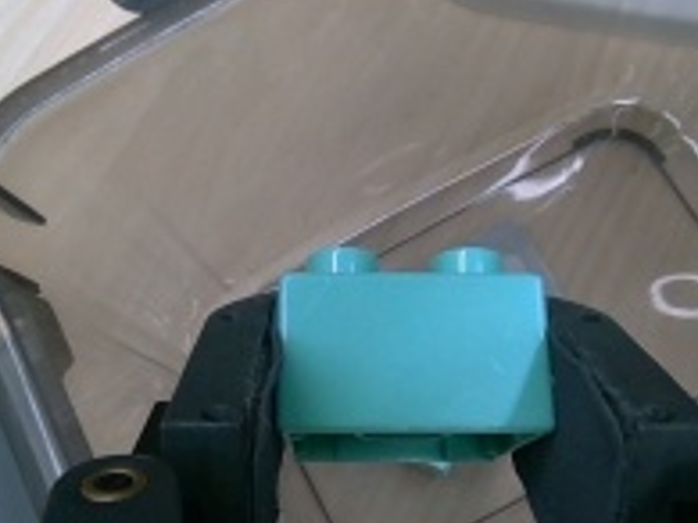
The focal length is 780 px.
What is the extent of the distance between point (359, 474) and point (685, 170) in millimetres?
162

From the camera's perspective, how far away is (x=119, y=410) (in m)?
0.191

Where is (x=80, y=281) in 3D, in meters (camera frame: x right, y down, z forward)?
(-0.071, 0.005, 0.205)

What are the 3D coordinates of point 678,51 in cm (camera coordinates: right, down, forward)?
(12.6, -7.9, 30.4)

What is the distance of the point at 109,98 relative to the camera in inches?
7.17

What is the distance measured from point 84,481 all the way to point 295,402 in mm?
30

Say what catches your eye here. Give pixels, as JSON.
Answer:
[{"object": "clear bin", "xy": [48, 162]}]

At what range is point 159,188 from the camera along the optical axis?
223 millimetres

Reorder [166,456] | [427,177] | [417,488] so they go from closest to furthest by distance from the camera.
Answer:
1. [166,456]
2. [417,488]
3. [427,177]

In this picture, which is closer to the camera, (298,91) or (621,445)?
(621,445)

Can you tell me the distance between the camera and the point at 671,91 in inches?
11.80

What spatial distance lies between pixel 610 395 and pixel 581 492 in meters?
0.012

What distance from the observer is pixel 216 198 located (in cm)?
24.9

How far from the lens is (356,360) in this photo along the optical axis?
96mm

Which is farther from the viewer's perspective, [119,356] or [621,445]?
[119,356]

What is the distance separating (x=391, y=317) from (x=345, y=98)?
0.527 feet

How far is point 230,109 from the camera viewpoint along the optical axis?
8.46 inches

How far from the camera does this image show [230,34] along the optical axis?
0.188 meters
